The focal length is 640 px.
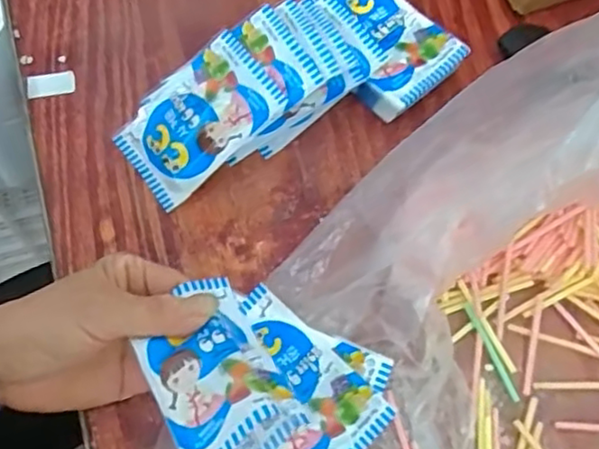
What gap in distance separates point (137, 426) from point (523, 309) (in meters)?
0.241

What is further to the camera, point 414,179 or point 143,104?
point 143,104

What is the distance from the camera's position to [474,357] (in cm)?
38.8

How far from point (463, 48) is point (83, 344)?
1.027 ft

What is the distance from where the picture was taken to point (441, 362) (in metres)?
0.365

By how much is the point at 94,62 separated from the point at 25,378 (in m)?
0.228

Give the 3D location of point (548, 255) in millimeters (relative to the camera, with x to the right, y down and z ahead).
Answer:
(152, 19, 408)

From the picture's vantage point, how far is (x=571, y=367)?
39.8 cm

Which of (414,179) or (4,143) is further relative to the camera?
(4,143)

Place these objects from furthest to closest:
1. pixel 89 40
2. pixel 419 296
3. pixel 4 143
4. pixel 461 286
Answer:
pixel 4 143, pixel 89 40, pixel 461 286, pixel 419 296

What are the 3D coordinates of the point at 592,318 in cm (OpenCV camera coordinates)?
(17.7, 5.7, 41.0)

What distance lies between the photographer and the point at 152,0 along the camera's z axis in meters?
0.461

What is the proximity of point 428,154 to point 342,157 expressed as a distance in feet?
0.254

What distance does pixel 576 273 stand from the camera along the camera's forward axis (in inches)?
16.03

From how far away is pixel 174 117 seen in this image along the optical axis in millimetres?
404

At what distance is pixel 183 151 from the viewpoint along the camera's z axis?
402 millimetres

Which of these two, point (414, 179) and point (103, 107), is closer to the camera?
point (414, 179)

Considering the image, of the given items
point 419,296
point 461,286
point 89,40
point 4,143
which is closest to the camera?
point 419,296

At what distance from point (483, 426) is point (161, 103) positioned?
27.6cm

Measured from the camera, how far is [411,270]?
1.159ft

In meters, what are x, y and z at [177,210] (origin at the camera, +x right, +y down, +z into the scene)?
(-0.078, -0.009, 0.401)

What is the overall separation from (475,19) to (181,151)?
0.251m

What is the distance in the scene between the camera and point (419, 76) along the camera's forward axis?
1.415 feet
